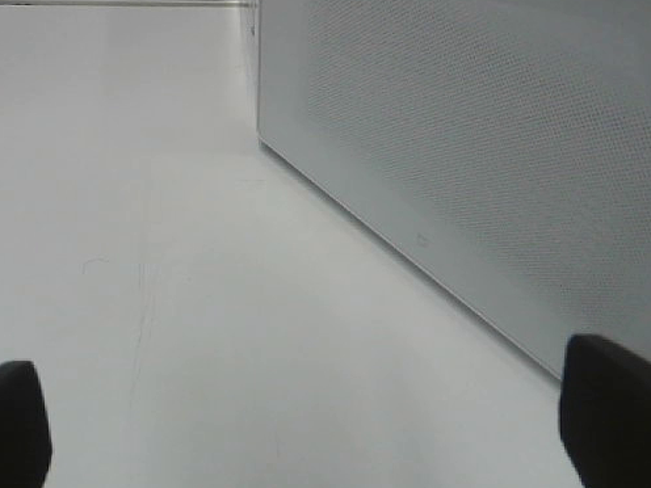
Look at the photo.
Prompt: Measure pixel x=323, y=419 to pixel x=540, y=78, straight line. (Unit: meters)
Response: 0.224 meters

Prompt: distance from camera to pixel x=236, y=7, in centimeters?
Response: 68.5 centimeters

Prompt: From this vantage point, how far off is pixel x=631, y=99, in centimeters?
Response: 29.1 centimeters

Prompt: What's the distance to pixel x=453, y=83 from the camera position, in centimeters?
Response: 35.7 centimeters

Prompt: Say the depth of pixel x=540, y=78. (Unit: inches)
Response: 12.5 inches

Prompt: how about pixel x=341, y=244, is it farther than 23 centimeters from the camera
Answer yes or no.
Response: Yes

